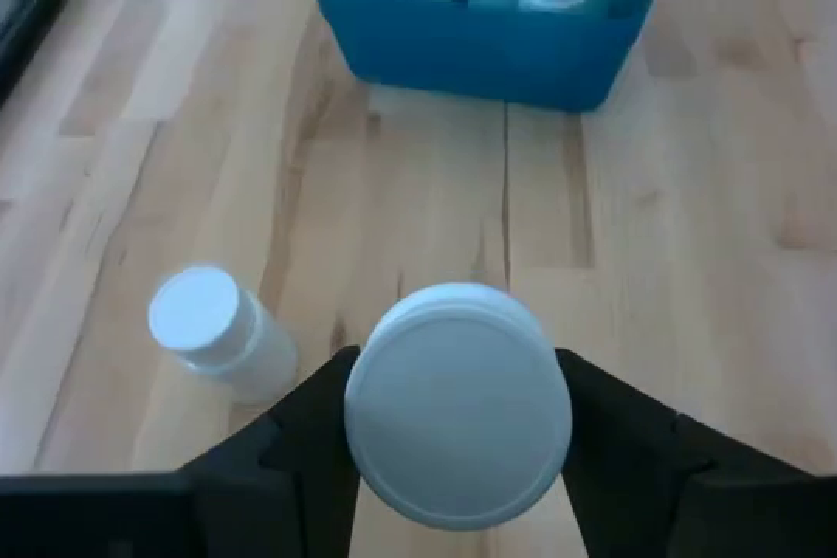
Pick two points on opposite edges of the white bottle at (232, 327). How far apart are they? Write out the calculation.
Real size ~ 3.8 cm
Opposite edges: (195, 372), (256, 300)
Size in pixels = sqrt((256 - 195)**2 + (372 - 300)**2) = 94 px
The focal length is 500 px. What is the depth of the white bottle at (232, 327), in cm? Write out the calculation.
Depth = focal length * real size / size in pixels = 500 * 3.8 / 94 = 20.2 cm
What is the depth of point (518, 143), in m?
0.305
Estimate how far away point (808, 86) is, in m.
0.303
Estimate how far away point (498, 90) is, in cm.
30.7
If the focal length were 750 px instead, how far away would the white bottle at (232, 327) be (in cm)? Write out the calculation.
Depth = focal length * real size / size in pixels = 750 * 3.8 / 94 = 30.3 cm
